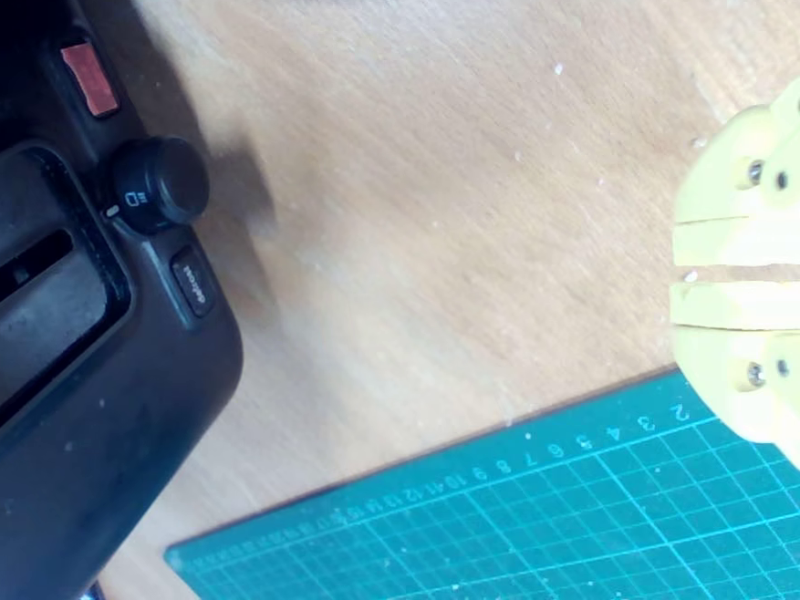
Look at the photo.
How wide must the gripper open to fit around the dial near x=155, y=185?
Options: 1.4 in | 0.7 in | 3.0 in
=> 1.4 in
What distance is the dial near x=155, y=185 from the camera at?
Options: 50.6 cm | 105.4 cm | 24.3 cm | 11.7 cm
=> 24.3 cm
